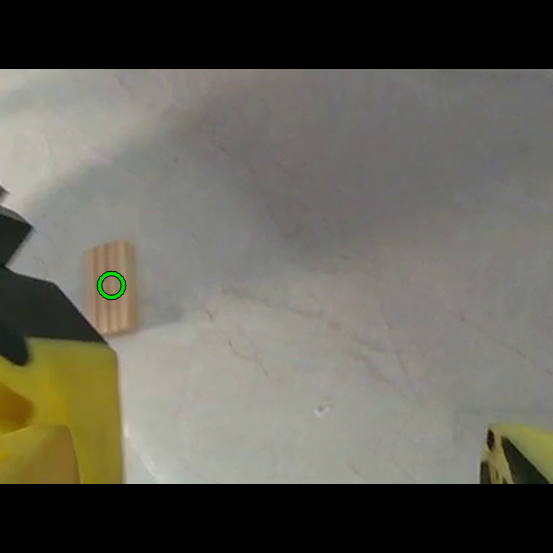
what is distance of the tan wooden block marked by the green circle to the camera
Roughly 41.0 cm

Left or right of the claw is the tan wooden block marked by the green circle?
Left

